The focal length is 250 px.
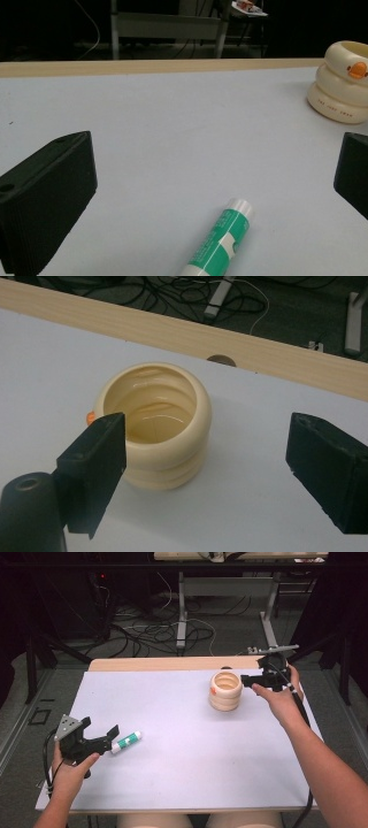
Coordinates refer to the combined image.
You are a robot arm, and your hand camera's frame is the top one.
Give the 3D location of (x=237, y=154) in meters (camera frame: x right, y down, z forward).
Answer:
(0.063, 0.020, 0.292)

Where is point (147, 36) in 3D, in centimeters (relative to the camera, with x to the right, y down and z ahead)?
(-23.2, -65.8, 162.6)

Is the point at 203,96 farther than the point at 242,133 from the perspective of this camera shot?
Yes

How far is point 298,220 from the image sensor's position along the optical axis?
0.231 m

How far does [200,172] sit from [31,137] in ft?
0.600

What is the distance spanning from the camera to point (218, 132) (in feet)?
1.049

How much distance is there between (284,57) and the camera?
4.793 feet

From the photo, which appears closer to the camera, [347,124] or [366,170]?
[366,170]

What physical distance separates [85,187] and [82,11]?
1722 mm

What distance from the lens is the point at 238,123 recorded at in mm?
340

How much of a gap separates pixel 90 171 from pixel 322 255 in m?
0.213

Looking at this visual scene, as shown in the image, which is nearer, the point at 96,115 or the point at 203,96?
the point at 96,115

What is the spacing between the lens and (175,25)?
63.65 inches

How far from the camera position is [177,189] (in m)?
0.243

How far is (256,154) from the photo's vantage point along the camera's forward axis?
29.6cm

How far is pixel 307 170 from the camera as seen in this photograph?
28.4 centimetres

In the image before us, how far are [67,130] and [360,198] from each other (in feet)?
0.929
